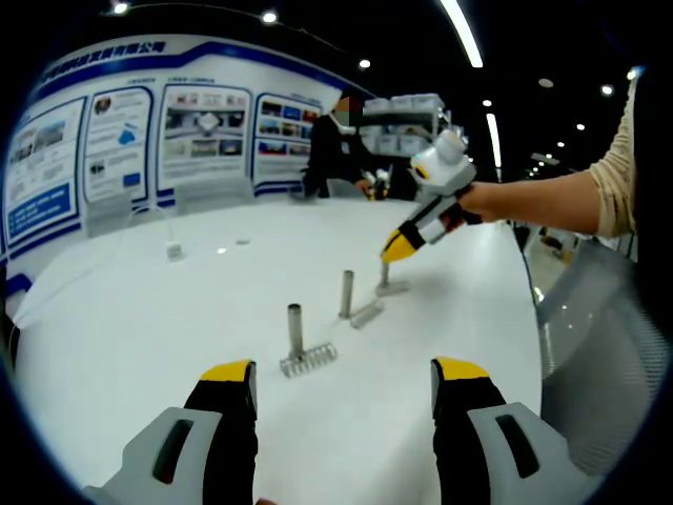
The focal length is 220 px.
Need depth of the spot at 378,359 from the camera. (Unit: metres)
about 0.199 m

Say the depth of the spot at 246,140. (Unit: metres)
about 1.896 m

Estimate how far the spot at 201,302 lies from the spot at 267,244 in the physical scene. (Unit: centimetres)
about 25.6 cm

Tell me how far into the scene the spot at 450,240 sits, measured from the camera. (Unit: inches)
about 25.6 in

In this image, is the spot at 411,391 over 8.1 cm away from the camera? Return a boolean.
true

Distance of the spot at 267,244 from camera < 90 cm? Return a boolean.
true

